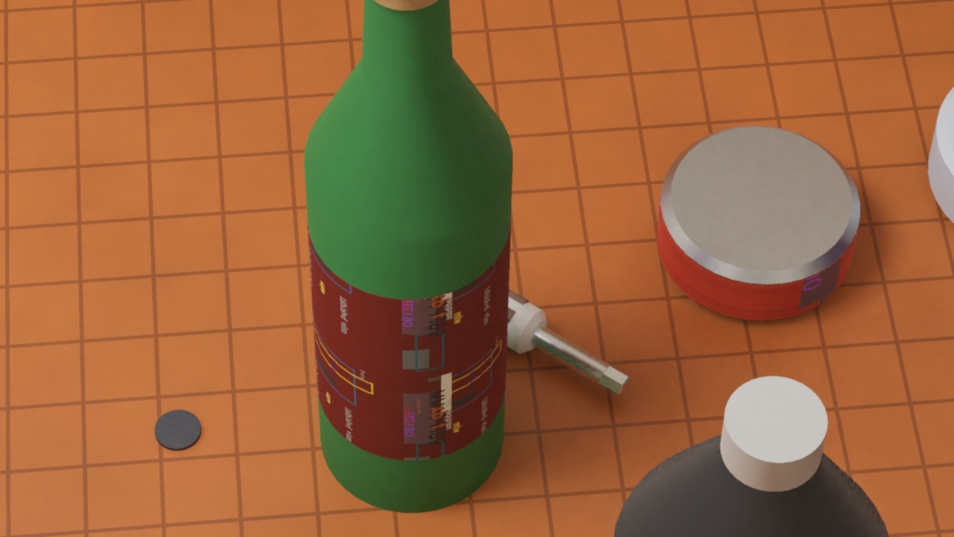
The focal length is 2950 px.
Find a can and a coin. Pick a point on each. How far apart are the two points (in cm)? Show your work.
Can: at (757, 223), depth ~ 124.5 cm
Coin: at (177, 429), depth ~ 122.1 cm
Offset in the image plane ~ 25.7 cm
Depth offset = 124.5 - 122.1 = 2.4 cm
Distance = sqrt(offset in the image plane**2 + depth offset**2) = sqrt(25.7**2 + 2.4**2) = 25.8 cm
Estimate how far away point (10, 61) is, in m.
1.338
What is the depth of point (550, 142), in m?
1.314
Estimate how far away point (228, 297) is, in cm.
126.3
